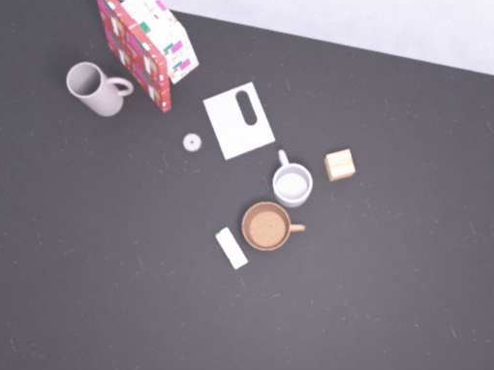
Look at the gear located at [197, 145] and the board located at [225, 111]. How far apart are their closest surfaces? Approximately 3 centimeters.
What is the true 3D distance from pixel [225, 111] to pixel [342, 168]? Approximately 26 centimeters.
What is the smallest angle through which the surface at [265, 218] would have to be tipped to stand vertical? Approximately 89 degrees.
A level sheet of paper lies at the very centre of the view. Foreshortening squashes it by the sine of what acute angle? Approximately 80 degrees.
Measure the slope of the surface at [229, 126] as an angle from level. Approximately 0 degrees.
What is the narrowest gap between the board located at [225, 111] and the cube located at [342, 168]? Approximately 11 centimeters.
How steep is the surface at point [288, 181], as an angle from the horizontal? Approximately 1 degree.
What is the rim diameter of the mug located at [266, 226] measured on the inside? Approximately 8 centimeters.
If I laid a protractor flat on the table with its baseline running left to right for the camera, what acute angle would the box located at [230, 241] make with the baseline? Approximately 59 degrees.
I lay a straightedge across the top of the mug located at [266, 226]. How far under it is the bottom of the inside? Approximately 8 centimeters.
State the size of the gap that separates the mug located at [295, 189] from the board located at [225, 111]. Approximately 4 centimeters.
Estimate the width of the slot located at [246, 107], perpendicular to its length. Approximately 3 centimeters.
